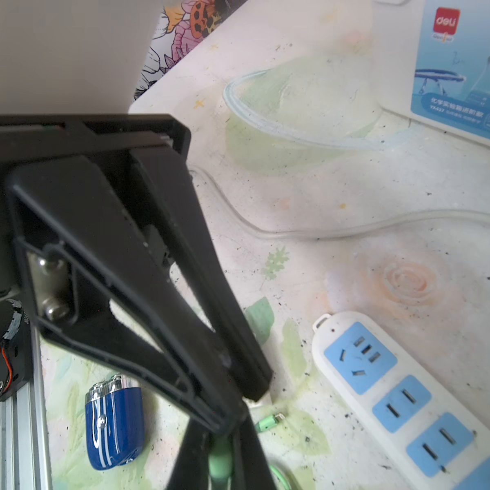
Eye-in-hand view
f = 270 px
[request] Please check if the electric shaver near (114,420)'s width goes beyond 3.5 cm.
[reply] yes
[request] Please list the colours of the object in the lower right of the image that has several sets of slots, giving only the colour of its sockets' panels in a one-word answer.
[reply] Blue
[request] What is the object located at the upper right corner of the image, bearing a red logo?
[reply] A blue and white box
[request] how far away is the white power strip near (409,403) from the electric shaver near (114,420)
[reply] 23.2 cm
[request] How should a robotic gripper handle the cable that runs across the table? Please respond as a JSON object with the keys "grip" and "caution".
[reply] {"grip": "gentle", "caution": "avoid pulling or kinking the cable"}
